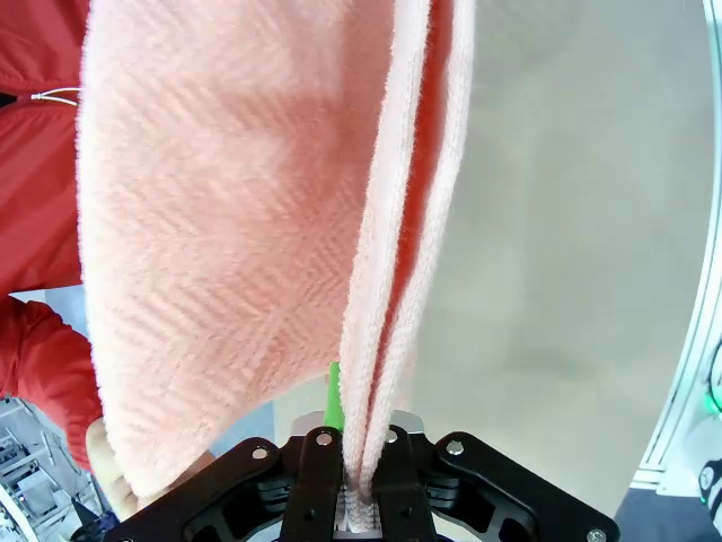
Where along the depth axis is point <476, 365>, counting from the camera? 53.0 cm
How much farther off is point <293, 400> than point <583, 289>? 19.5 cm
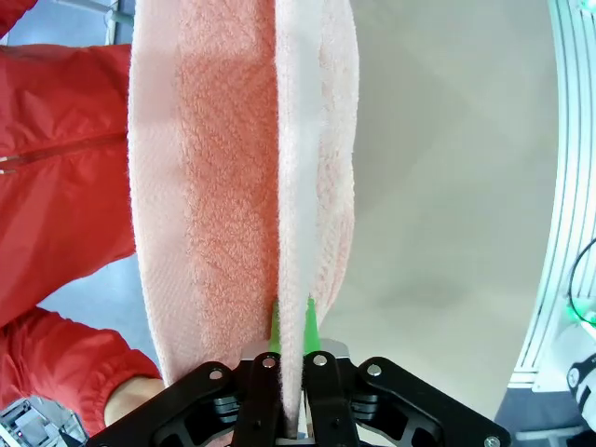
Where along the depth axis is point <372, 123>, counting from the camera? 45.1 cm
